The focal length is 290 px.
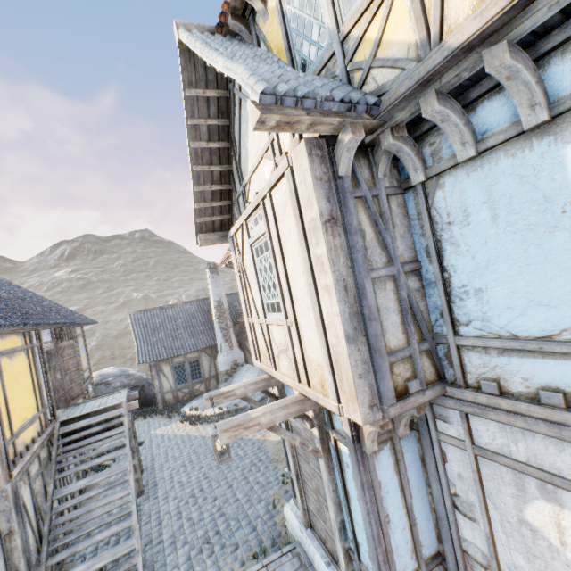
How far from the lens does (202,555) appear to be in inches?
255

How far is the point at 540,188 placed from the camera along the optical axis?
7.45 ft

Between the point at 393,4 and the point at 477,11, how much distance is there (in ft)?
2.91

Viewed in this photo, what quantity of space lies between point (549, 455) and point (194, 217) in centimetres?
657

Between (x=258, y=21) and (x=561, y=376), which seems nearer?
(x=561, y=376)

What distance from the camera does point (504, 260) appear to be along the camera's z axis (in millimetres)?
2568

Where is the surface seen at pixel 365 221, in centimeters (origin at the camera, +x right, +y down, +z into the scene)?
(86, -69, 309)

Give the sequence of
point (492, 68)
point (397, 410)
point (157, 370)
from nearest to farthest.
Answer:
point (492, 68)
point (397, 410)
point (157, 370)

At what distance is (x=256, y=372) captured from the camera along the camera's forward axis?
52.0 ft

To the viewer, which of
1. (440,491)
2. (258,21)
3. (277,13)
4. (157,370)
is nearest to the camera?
(440,491)

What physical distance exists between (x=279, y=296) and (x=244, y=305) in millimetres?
2217

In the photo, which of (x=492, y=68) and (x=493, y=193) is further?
(x=493, y=193)

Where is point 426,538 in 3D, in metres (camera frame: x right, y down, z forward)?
(1.85, 3.30, 3.73)

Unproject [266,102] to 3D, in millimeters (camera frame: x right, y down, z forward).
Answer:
(-153, -1462, 2277)

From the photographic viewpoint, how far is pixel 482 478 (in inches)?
122

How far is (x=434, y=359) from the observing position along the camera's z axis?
3.24m

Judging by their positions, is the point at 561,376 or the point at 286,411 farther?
the point at 286,411

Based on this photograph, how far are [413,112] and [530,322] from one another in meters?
2.15

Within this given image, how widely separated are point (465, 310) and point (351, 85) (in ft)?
8.67

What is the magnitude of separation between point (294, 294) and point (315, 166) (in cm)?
163

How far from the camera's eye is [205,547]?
21.9 feet

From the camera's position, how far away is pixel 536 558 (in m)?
2.76

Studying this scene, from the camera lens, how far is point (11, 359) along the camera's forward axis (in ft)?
21.4
